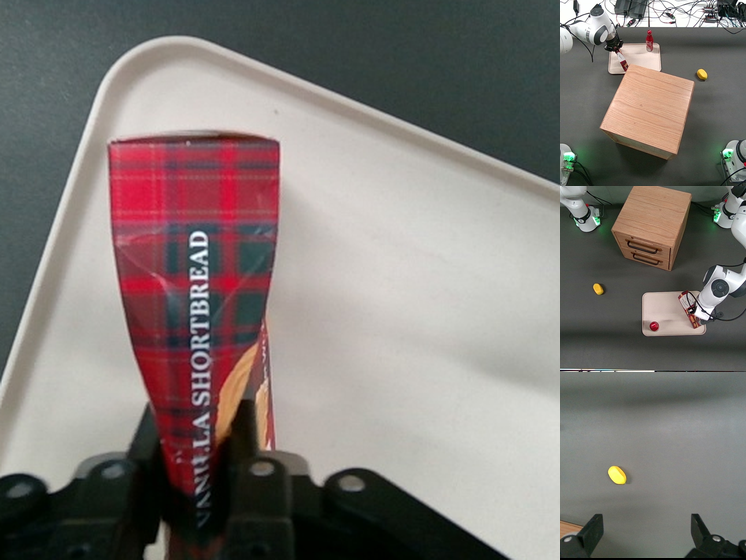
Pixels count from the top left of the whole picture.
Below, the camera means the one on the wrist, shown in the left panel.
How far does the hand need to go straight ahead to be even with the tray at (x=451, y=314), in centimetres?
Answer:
roughly 7.8cm
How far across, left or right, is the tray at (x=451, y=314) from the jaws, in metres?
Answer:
right 0.110m
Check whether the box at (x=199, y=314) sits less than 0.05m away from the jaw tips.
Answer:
no
